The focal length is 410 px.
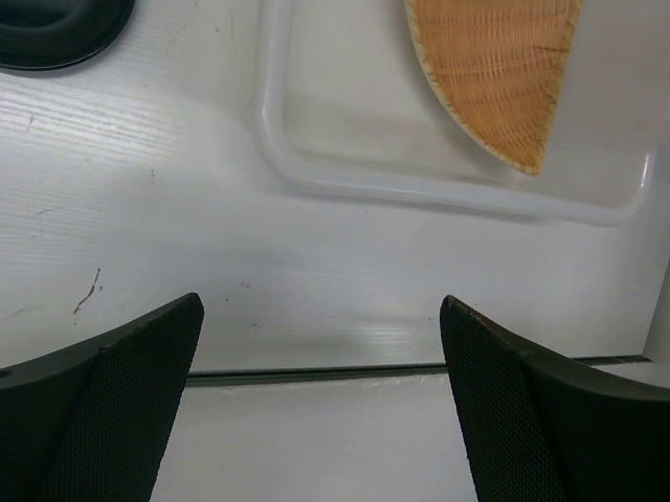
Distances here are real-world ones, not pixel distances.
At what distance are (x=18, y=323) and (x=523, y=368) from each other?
356 mm

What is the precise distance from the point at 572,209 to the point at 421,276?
16.5 cm

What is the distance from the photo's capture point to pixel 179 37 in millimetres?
314

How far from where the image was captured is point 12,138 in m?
0.28

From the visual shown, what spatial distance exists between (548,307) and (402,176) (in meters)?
0.40

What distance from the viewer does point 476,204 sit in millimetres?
318

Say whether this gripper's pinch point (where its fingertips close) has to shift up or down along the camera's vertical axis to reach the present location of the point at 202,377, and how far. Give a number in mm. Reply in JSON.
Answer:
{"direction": "down", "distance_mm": 96}

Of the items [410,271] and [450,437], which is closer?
[410,271]

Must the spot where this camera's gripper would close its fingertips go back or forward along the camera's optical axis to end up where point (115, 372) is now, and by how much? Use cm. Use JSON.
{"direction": "back", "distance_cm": 5.8}

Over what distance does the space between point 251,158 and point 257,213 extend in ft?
0.16

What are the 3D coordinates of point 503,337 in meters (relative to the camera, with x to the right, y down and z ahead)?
(0.042, 0.021, 0.102)

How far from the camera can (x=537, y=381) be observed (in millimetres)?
77

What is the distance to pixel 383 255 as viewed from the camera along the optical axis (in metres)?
0.44

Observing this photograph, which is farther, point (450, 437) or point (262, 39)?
point (450, 437)

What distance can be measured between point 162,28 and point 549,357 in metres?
0.34

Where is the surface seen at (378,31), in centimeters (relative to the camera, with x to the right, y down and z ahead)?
(4.1, -21.0, 38.4)

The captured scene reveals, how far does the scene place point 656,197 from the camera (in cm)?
63.4

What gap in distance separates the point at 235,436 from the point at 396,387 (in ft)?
0.61

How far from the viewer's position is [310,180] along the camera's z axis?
10.02 inches

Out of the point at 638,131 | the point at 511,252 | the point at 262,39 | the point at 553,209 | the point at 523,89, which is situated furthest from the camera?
the point at 511,252

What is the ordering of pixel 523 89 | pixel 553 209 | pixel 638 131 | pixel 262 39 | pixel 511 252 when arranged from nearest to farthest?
pixel 262 39, pixel 553 209, pixel 638 131, pixel 523 89, pixel 511 252

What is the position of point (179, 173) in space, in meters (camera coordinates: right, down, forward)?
(-0.127, -0.067, 0.334)

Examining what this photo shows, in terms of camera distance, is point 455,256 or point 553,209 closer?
point 553,209

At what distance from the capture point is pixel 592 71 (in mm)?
428

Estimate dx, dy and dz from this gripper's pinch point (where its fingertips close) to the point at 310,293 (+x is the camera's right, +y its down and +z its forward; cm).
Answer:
(-1.8, 2.1, 25.7)

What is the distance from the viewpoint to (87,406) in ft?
0.27

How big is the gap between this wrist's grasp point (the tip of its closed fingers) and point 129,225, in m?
0.24
